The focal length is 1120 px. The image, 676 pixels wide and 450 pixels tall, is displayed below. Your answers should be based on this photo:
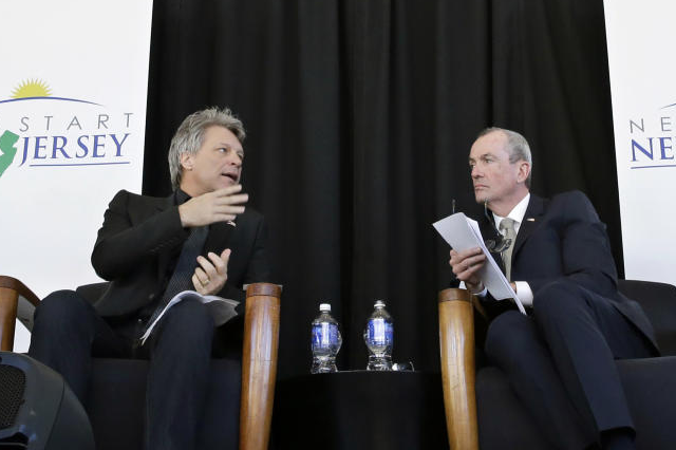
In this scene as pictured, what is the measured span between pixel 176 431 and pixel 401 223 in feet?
5.51

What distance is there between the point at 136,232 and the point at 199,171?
14.1 inches

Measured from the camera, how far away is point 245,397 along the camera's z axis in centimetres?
249

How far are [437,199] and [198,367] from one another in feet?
5.25

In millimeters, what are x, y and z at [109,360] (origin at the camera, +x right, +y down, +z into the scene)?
(-515, 305, 2539)

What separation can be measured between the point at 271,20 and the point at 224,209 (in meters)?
1.64

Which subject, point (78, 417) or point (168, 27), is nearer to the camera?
point (78, 417)

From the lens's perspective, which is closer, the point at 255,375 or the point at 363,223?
the point at 255,375

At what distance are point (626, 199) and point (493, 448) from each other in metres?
1.32

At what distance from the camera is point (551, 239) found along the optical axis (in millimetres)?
2809

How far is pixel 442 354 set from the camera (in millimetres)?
2492

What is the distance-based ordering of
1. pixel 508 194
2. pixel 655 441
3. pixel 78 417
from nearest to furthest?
1. pixel 78 417
2. pixel 655 441
3. pixel 508 194

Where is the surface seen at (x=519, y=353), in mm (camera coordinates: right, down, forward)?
(390, 276, 2406)

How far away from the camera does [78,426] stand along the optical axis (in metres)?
1.55

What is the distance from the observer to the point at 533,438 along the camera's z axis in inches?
95.5

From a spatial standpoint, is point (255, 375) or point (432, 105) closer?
point (255, 375)

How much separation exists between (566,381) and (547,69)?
1.86 m

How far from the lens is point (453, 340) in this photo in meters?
2.50

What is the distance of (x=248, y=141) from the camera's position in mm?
3988

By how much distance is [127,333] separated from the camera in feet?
9.02

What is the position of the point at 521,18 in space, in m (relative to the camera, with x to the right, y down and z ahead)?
(0.66, -0.74, 3.99)

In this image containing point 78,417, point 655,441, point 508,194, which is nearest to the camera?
point 78,417

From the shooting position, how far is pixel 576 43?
12.9 feet
